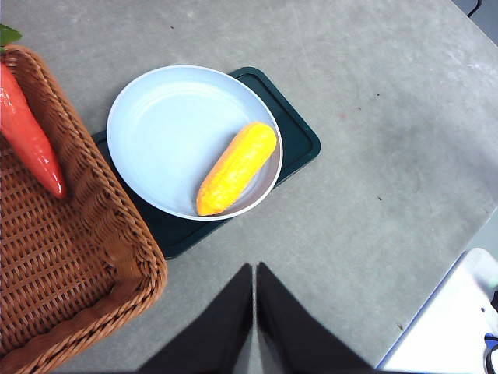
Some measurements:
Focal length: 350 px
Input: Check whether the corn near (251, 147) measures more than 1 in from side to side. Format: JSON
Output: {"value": true}
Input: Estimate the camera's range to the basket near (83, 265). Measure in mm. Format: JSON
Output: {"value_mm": 333}
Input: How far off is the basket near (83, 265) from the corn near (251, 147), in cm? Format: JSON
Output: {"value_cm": 20.7}
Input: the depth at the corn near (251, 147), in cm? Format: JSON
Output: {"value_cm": 39.8}
